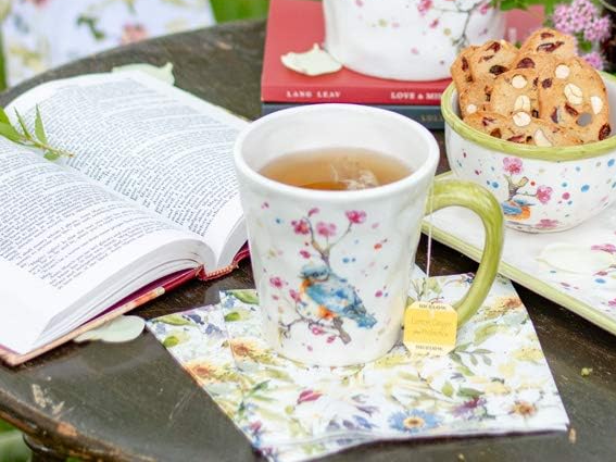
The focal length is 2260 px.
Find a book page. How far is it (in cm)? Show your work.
Location: (149, 149)
Opposite edges: (49, 82), (240, 210)
Size in pixels = sqrt((240 - 49)**2 + (210 - 82)**2) = 230 px
Physical size ~ 13.9 cm
Distance = focal length * physical size / size in pixels = 2260 * 13.9 / 230 = 136.6 cm
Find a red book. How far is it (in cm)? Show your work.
Location: (348, 83)
Opposite edges: (265, 63), (541, 24)
Size in pixels = sqrt((541 - 265)**2 + (63 - 24)**2) = 279 px
Physical size ~ 17.8 cm
Distance = focal length * physical size / size in pixels = 2260 * 17.8 / 279 = 144.2 cm
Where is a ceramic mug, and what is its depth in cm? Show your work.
Location: (346, 234)
Opposite edges: (339, 364), (354, 105)
Size in pixels = sqrt((354 - 339)**2 + (364 - 105)**2) = 259 px
Physical size ~ 13.5 cm
Distance = focal length * physical size / size in pixels = 2260 * 13.5 / 259 = 117.8 cm
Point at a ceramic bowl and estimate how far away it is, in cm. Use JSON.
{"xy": [550, 169], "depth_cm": 126.0}
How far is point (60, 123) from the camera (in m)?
1.394
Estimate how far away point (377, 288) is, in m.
1.179
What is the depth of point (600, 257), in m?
1.284
